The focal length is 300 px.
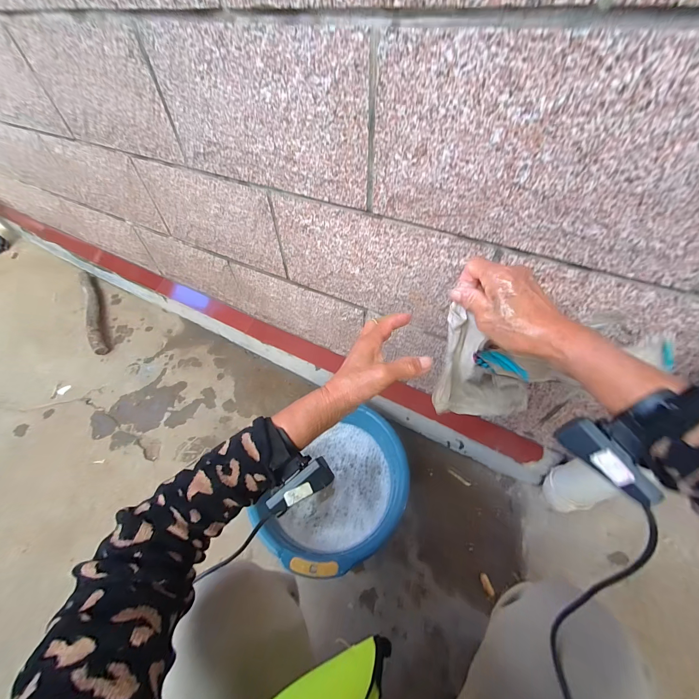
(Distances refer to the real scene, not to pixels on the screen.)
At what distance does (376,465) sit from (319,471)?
42.4 centimetres

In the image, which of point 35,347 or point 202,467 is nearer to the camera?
point 202,467

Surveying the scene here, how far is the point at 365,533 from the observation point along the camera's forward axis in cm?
61.2

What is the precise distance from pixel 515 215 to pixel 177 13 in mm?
527

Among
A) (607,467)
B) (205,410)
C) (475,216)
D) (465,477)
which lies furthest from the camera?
(205,410)

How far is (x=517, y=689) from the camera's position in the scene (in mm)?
297

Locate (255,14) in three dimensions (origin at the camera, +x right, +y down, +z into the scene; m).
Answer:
(-0.113, -0.404, 0.360)

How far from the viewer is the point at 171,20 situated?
0.416 m

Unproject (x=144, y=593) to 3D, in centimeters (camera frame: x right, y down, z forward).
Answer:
(-14.8, 17.6, 21.6)

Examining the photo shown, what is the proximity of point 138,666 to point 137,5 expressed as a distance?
2.448 ft

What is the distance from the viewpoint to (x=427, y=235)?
44.4 centimetres

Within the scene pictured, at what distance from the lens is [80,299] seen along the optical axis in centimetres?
115.6

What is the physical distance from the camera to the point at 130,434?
82.1 cm

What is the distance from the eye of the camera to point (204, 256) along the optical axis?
32.08 inches

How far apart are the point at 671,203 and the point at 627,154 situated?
0.065 m

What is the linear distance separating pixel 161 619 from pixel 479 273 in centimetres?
38.5

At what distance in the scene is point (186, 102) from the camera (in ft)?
1.613

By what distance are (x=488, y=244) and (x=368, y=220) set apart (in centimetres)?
18.5

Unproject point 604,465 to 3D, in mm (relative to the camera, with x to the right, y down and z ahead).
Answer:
(197, 90, 231)

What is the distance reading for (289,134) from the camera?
438 millimetres

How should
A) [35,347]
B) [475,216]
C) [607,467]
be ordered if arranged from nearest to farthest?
[607,467]
[475,216]
[35,347]

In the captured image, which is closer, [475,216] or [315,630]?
[475,216]

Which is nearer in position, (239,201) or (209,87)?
(209,87)
